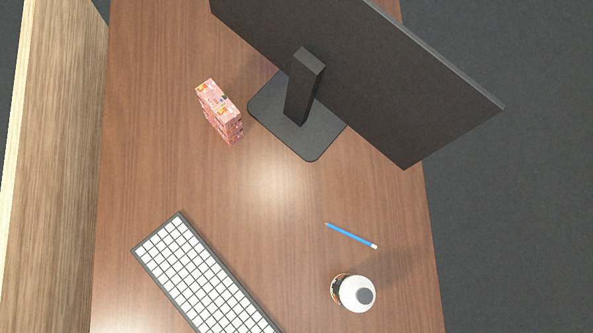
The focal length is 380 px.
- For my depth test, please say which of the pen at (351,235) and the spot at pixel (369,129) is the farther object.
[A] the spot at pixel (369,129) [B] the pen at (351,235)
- [B] the pen at (351,235)
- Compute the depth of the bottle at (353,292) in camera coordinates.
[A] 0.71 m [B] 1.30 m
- [A] 0.71 m
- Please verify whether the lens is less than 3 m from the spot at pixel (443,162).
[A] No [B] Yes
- [B] Yes
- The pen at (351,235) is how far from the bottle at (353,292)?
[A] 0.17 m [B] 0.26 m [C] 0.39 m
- [A] 0.17 m
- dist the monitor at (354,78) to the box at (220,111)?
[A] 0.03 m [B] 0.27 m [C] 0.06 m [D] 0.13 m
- [B] 0.27 m
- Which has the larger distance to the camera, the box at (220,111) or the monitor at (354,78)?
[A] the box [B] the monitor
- [A] the box
